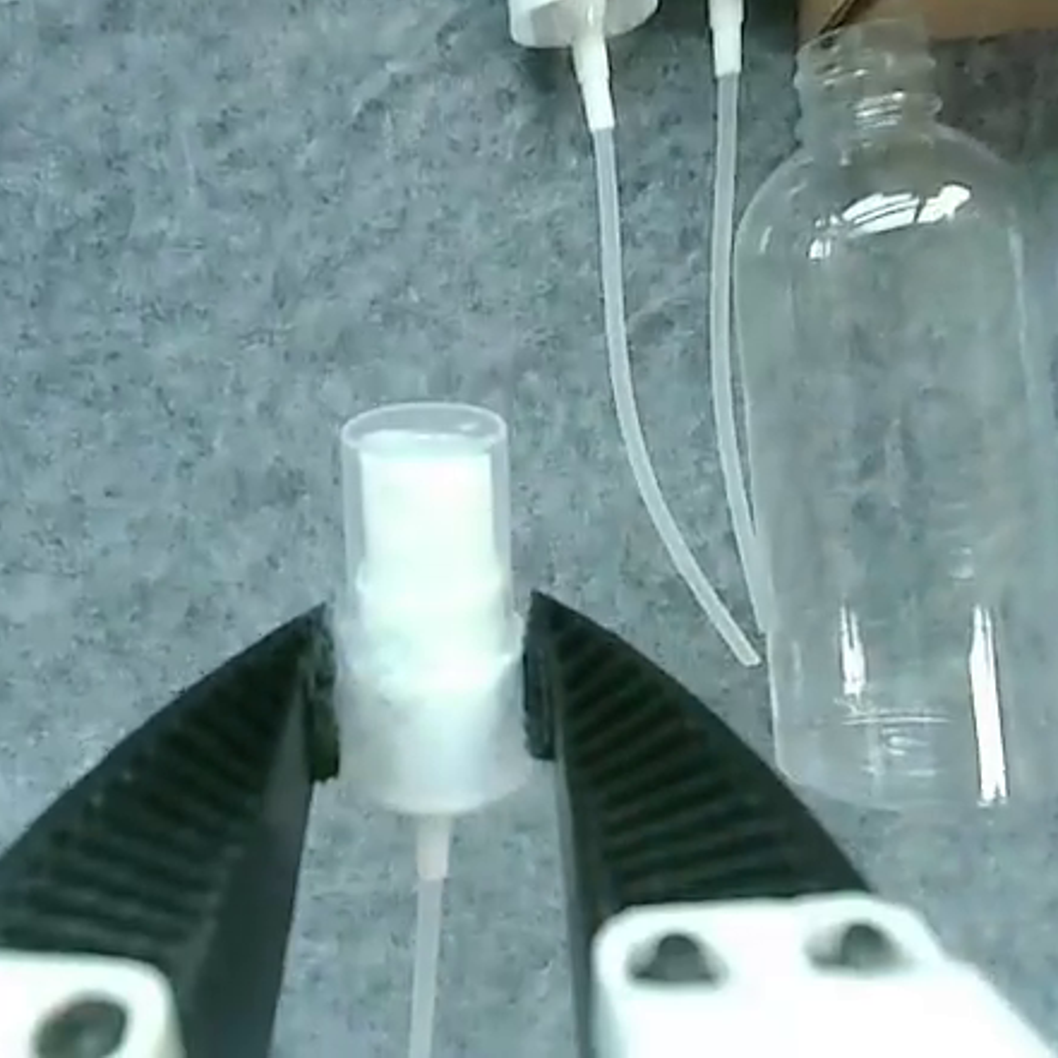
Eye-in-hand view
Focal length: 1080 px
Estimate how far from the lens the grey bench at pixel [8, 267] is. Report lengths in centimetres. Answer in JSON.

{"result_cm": 19}

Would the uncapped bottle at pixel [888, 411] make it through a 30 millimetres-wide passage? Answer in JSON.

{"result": false}

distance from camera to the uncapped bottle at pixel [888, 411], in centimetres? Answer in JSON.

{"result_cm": 18}

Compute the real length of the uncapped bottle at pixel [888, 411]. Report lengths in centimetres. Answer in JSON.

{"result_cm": 13}

